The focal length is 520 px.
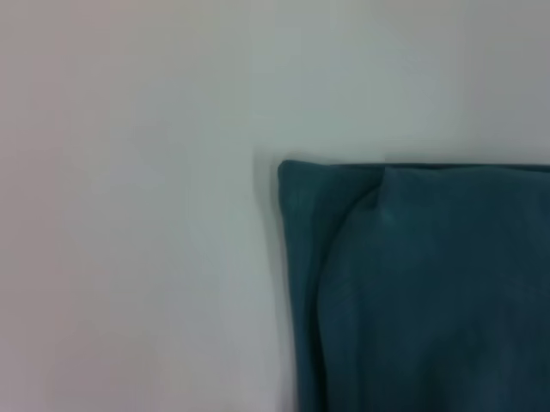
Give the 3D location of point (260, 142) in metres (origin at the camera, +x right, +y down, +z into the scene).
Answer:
(-0.004, -0.028, 0.219)

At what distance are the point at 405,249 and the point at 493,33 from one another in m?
0.14

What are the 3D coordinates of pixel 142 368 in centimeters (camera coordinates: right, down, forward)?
(-4.5, 5.7, 18.7)

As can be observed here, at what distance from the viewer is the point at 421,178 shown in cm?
21.5

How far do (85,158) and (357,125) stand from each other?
0.12m

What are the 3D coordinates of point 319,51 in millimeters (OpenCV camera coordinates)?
(22, -71, 236)

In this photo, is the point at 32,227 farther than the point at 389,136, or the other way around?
the point at 389,136

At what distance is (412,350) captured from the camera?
198 mm

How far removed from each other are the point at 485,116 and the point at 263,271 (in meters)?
0.14

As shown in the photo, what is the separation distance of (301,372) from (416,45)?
0.16 metres

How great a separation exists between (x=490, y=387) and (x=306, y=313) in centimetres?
7.4

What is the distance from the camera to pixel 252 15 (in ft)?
0.76

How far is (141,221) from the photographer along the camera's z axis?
0.20 metres

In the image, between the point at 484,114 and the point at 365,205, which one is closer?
the point at 365,205

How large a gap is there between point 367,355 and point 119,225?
0.342ft

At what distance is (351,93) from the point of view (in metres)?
0.24

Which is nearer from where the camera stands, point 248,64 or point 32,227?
point 32,227

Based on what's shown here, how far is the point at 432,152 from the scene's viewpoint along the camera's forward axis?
240 mm

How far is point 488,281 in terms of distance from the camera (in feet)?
0.69

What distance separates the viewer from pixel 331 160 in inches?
8.86

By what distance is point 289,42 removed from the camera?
233mm
